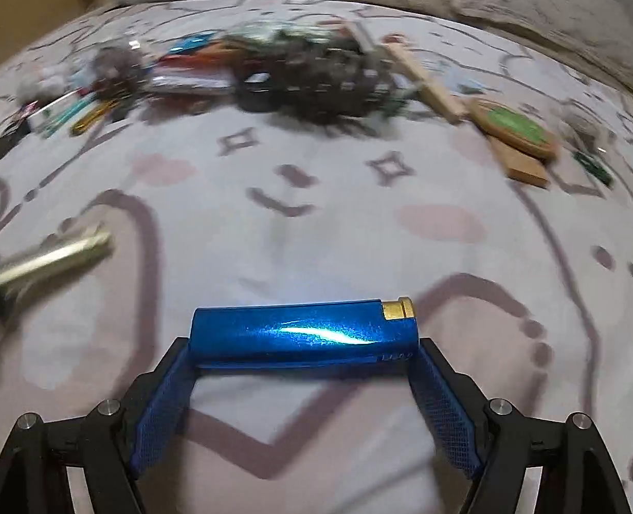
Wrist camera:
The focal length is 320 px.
d(the surface at (472, 304), the surface at (120, 248)) ... 17 centimetres
d(the surface at (210, 273), the surface at (328, 426)) ... 8 centimetres
d(the surface at (117, 110), the surface at (489, 464)) ... 34 centimetres
depth to the surface at (489, 464) ... 5 centimetres
the surface at (328, 426) z-depth ... 10 centimetres
the surface at (362, 10) or the surface at (472, 304) farther away ... the surface at (362, 10)
distance from camera to the surface at (120, 248) ... 14 centimetres
nearer the camera, the surface at (210, 273) or the surface at (117, 110) ... the surface at (210, 273)
